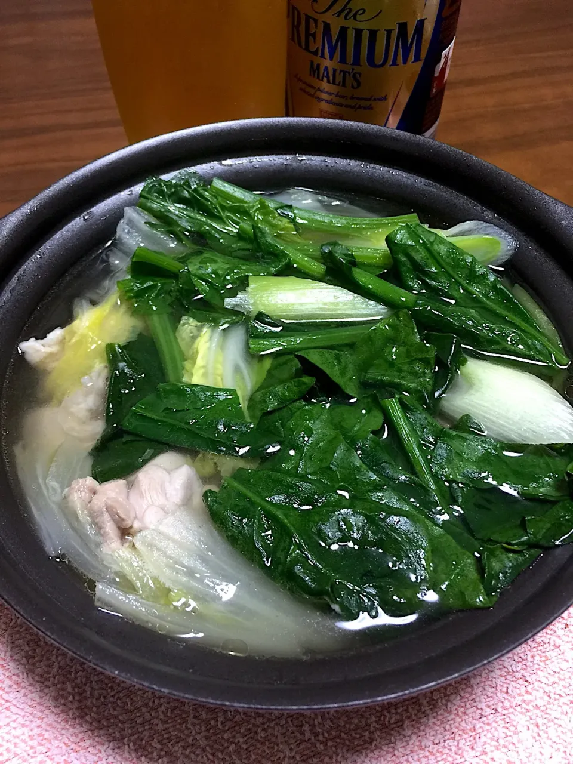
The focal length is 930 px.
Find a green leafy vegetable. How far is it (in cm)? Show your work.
Position in the image: (341, 545)
Opposite edges: (205, 495), (487, 600)
Apparent size = √((487 − 205)² + (600 − 495)²) = 301 px
Physical size ≈ 8.6 cm
Distance from the camera = focal length × physical size ÷ apparent size = 930 × 8.6 ÷ 301 = 26.6 cm
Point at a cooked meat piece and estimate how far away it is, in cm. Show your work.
Position in the image: (43, 350)
Opposite edges: (25, 358), (62, 341)
Apparent size = √((62 − 25)² + (358 − 341)²) = 41 px
Physical size ≈ 1.4 cm
Distance from the camera = focal length × physical size ÷ apparent size = 930 × 1.4 ÷ 41 = 31.8 cm
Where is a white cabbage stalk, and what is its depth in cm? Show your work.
Position in the image: (219, 591)
Opposite edges: (134, 545), (327, 646)
Apparent size = √((327 − 134)² + (646 − 545)²) = 218 px
Physical size ≈ 6.4 cm
Distance from the camera = focal length × physical size ÷ apparent size = 930 × 6.4 ÷ 218 = 27.3 cm
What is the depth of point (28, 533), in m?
0.28
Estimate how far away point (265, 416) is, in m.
0.30
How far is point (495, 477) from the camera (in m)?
0.28
